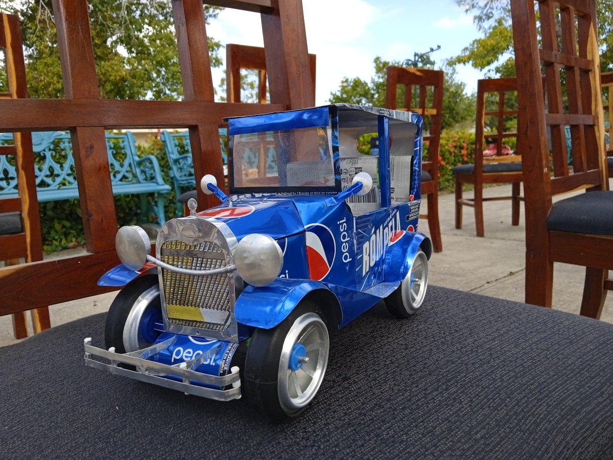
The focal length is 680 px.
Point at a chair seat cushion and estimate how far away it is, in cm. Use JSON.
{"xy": [489, 168], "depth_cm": 431.5}
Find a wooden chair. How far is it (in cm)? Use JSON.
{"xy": [431, 122], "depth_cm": 399.1}
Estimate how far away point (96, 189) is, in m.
2.02
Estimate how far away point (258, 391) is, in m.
1.77
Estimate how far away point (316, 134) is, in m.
2.06
